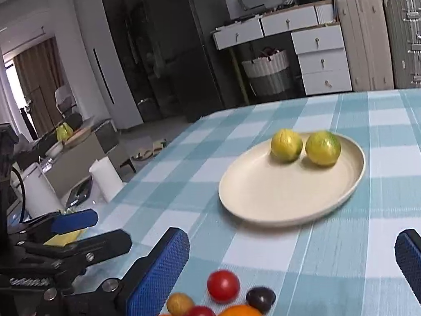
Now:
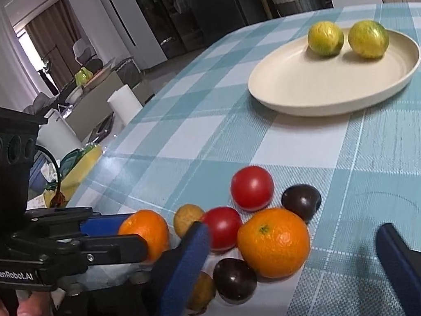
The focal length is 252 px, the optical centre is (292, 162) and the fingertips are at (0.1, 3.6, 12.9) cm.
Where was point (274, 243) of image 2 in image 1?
out of view
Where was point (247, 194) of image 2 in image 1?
[219, 291]
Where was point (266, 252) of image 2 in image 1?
out of view
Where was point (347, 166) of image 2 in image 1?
[296, 270]
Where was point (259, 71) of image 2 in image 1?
[227, 177]
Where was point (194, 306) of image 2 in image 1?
out of view
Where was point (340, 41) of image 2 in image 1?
[298, 148]
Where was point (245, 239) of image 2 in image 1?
out of view
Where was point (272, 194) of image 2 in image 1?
[239, 291]
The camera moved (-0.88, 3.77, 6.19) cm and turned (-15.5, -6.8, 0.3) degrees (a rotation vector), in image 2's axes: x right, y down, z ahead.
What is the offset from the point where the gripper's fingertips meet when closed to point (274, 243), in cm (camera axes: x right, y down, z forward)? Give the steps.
Same point in image 1: out of view, so can't triangulate
Estimated depth ≈ 12.9 cm
Right of the camera ≈ -0.9 cm
Down from the camera ≈ 4.3 cm
Offset = (right, down, depth) − fingertips = (-0.9, 4.3, 12.9) − (0.1, 3.6, 12.9) = (-1.0, 0.7, 0.0) cm
Between the fingers? yes
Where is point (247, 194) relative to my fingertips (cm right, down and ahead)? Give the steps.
Same point in image 1: (219, 291)
Lens distortion: too large to triangulate
Estimated depth ≈ 17.2 cm
Right of the camera = (x − centre x) × depth / focal length = (247 − 292) × 17.2 / 252 = -3.1 cm
Down from the camera = (y − centre y) × depth / focal length = (194 − 162) × 17.2 / 252 = 2.2 cm
Offset = (right, down, depth) − fingertips = (-3.1, 2.2, 17.2) − (0.1, 3.6, 12.9) = (-3.2, -1.4, 4.3) cm
Between the fingers? no
